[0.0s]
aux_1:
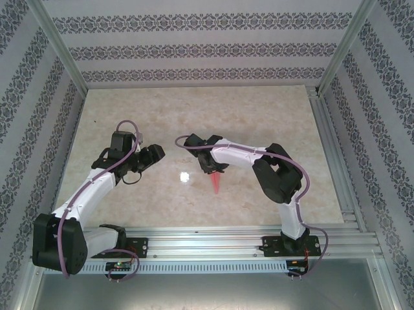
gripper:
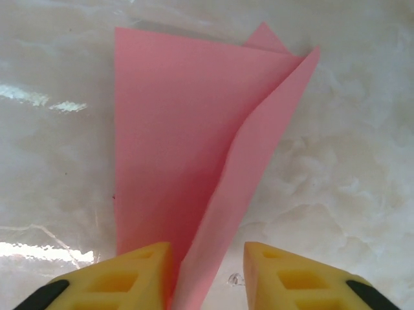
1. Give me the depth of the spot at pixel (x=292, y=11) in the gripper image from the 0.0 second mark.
10.3 centimeters
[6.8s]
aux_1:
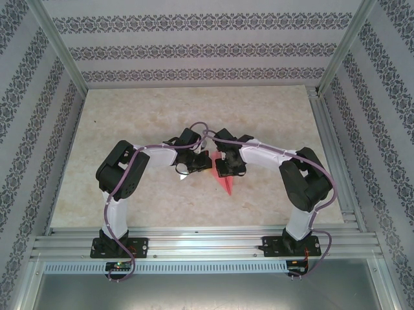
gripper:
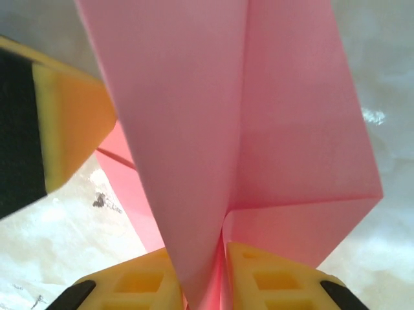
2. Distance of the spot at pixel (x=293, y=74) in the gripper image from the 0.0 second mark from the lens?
10.7 centimeters
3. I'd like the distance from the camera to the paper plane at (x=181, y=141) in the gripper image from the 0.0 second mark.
10.0 centimeters
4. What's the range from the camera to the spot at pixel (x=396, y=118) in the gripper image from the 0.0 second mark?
13.0 centimeters
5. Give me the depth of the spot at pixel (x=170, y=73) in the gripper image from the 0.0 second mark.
9.4 centimeters
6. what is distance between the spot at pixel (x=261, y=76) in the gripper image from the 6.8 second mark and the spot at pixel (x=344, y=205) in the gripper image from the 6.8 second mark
5.8 centimeters
